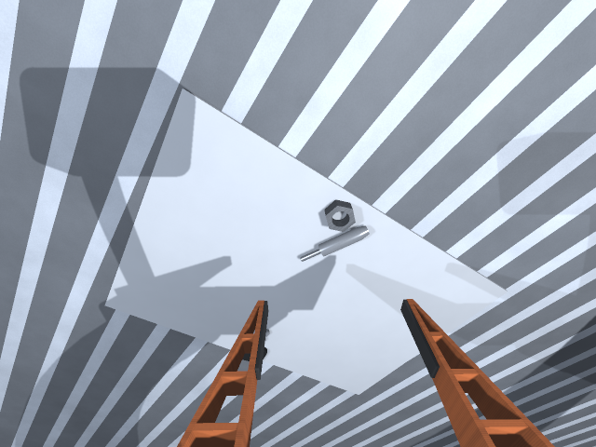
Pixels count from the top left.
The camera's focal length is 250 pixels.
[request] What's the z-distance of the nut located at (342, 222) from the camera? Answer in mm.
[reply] 186
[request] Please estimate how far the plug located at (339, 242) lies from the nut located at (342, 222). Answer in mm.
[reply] 16
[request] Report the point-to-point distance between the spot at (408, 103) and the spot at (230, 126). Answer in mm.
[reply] 109
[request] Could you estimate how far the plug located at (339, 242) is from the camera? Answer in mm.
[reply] 190
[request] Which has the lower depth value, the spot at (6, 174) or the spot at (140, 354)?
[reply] spot at (6, 174)
